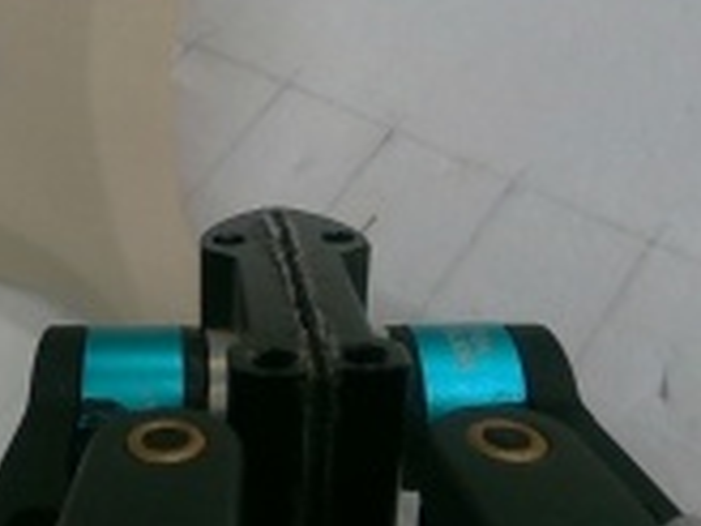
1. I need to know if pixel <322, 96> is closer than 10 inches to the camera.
yes
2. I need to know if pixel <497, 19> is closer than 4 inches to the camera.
no
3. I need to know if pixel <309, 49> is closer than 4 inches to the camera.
no
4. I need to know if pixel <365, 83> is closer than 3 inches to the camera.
no
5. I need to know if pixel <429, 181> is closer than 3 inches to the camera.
no
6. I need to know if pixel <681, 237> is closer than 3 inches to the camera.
no
